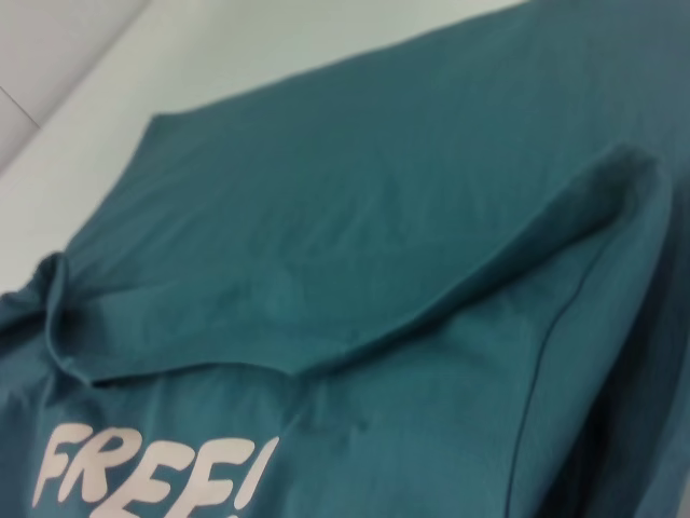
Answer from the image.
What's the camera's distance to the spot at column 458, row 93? 45.2 cm
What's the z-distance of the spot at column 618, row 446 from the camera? 23.4 cm
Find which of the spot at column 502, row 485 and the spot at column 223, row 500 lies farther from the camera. The spot at column 223, row 500
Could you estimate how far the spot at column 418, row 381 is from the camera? 29.5 cm
